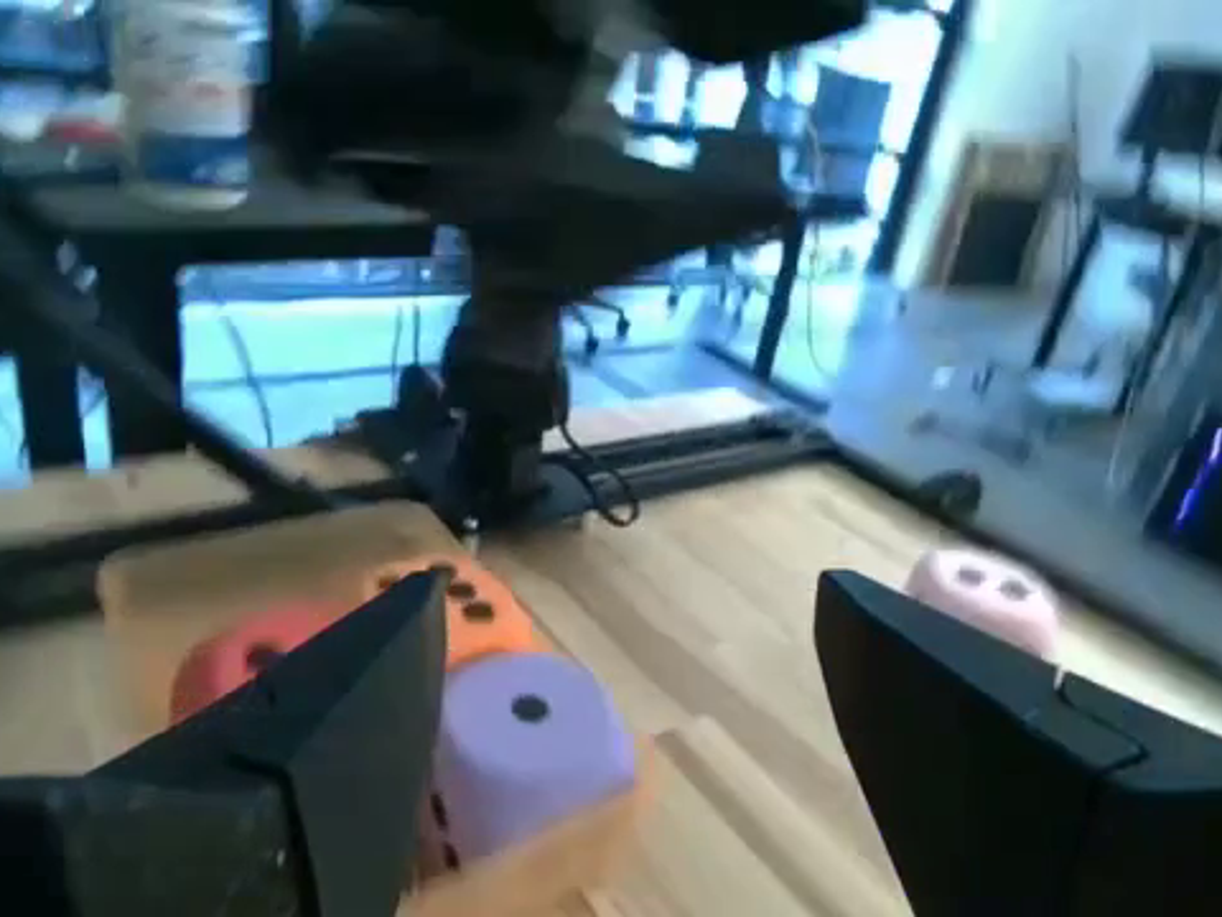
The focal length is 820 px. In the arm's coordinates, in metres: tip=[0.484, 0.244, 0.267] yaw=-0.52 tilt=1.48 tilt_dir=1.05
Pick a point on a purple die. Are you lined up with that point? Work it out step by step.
Purple die: at (530, 734)
Going straight down, the gripper lands: below the picture
Error right in the picture ≈ -0.017 m
Error up in the picture ≈ 0.168 m
Picture right, in the arm's axes = (cos(yaw), sin(yaw)) = (cos(-0.52), sin(-0.52)) = (0.868, -0.497)
Picture up, in the arm's axes = (-sin(yaw), cos(yaw)) = (0.497, 0.868)
Move = error right * picture right + error up * picture up = -0.017 * (0.868, -0.497) + 0.168 * (0.497, 0.868) = (0.069, 0.154) m
Target = tip + move = (0.484, 0.244) + (0.069, 0.154) = (0.553, 0.398) m
Length of the move = sqrt(0.069^2 + 0.154^2) = 0.169 m
Lined up (within 0.02 m)? 0.169 >= 0.02, so no
